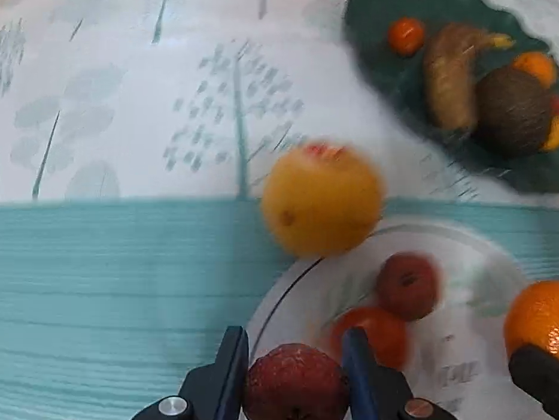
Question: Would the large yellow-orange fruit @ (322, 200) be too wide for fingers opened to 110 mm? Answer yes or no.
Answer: no

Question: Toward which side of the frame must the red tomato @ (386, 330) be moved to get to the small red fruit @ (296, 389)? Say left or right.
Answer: left

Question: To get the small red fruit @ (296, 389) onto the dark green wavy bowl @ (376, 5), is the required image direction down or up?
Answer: up

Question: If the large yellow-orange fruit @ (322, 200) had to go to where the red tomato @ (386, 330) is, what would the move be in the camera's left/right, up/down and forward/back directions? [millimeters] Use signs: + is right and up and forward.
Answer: (29, -55, 8)

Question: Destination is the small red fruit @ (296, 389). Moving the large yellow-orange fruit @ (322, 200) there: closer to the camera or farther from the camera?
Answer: closer

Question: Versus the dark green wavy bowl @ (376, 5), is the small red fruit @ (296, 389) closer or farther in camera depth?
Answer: closer

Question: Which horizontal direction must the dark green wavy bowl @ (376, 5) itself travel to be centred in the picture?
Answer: left

